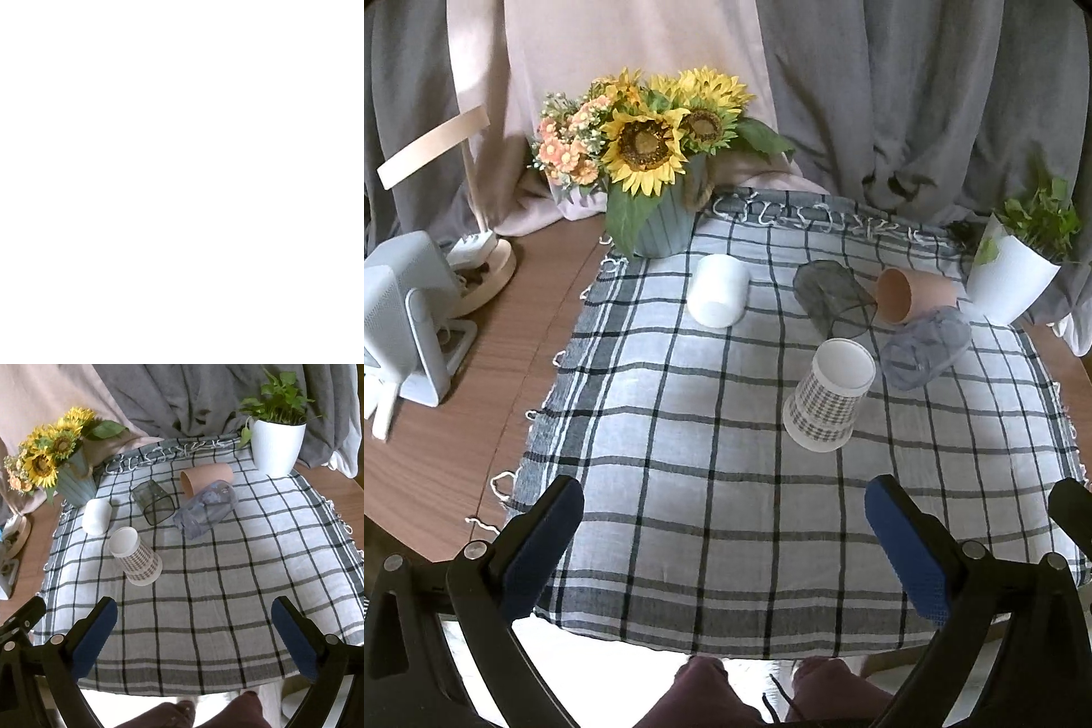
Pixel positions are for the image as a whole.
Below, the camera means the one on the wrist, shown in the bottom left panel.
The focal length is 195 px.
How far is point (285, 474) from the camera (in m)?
0.448
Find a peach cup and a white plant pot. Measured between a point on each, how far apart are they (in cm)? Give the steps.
Peach cup: at (207, 477), depth ≈ 38.9 cm
White plant pot: at (278, 449), depth ≈ 37.9 cm
Gap in the image plane ≈ 18.3 cm
Depth gap = 38.9 - 37.9 = 1.0 cm
Total distance = √(gap in the image plane² + depth gap²) = √(18.3² + 1.0²) = 18.3 cm
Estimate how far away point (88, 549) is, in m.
0.402
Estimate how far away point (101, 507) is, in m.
0.400
